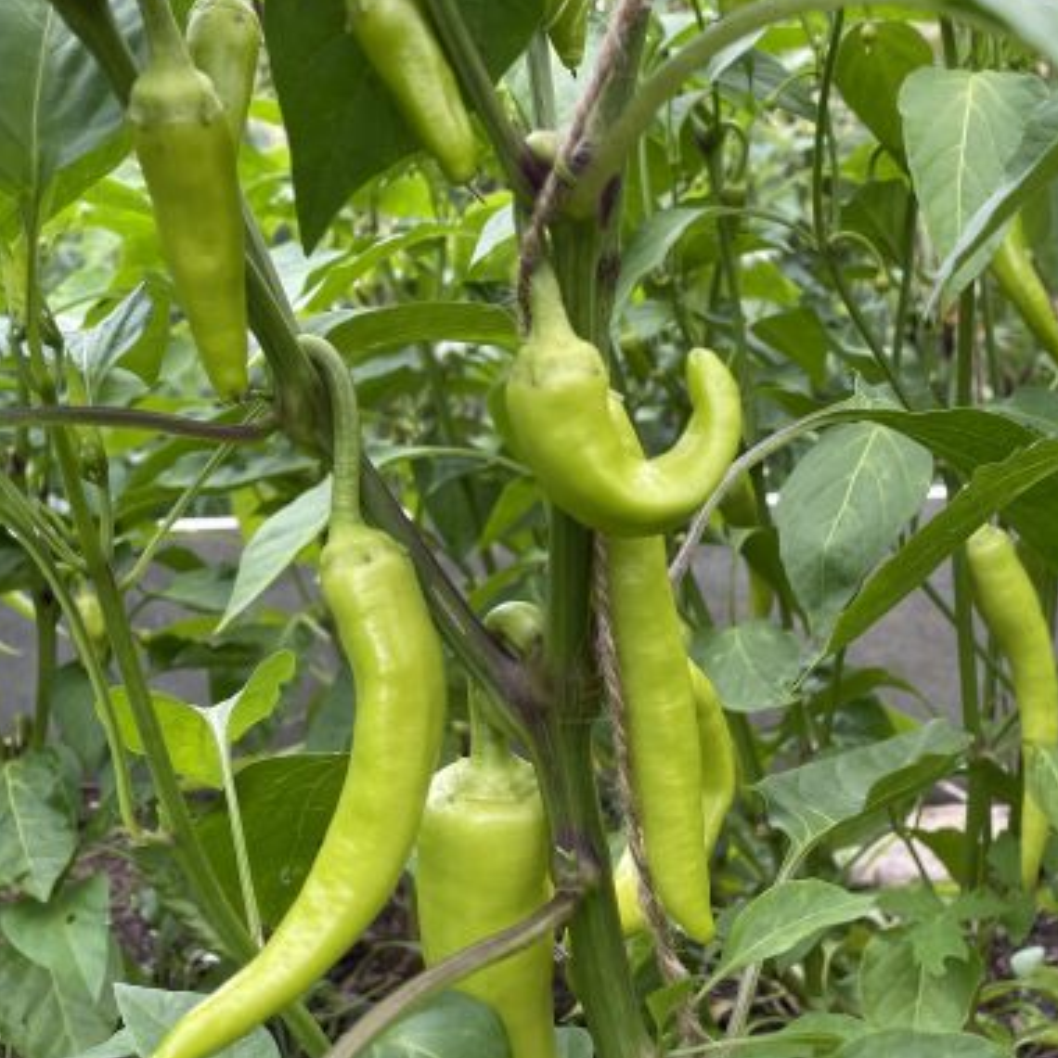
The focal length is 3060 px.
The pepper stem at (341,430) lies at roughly 65.3 cm from the camera.
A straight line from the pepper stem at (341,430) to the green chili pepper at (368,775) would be 7.4 cm long.
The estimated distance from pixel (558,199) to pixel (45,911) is 51.4 cm.
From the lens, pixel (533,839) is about 70.4 cm away.
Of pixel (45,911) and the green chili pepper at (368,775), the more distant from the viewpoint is pixel (45,911).
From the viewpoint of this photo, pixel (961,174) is 89.1 cm away.
